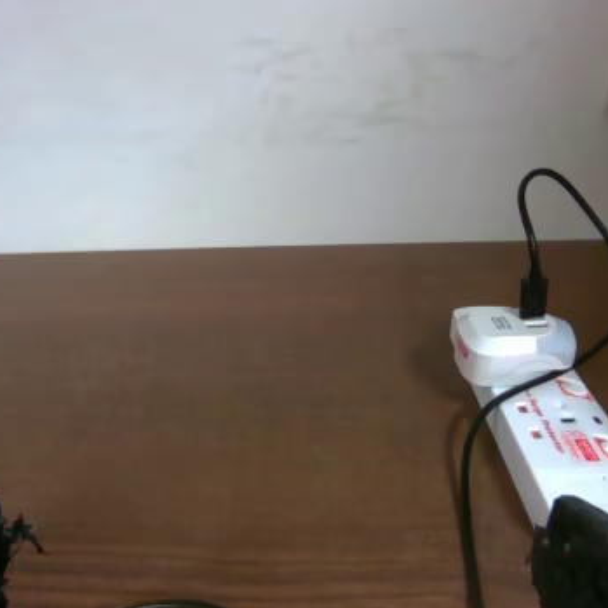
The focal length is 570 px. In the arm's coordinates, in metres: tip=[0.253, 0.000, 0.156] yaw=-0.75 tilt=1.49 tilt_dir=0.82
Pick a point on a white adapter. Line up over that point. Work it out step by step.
White adapter: at (567, 452)
Going straight down, the gripper lands: below the picture
Gap right in the picture ≈ 0.151 m
Gap up in the picture ≈ 0.162 m
Picture right, in the arm's axes = (cos(yaw), sin(yaw)) = (cos(-0.75), sin(-0.75)) = (0.732, -0.682)
Picture up, in the arm's axes = (-sin(yaw), cos(yaw)) = (0.682, 0.732)
Move = gap right × picture right + gap up × picture up = 0.151 × (0.732, -0.682) + 0.162 × (0.682, 0.732) = (0.221, 0.016) m
New position = tip + move = (0.253, 0.000) + (0.221, 0.016) = (0.474, 0.016) m
Length of the move = √(0.221² + 0.016²) = 0.222 m
Already lined up (within 0.02 m)? 0.222 ≥ 0.02, so no
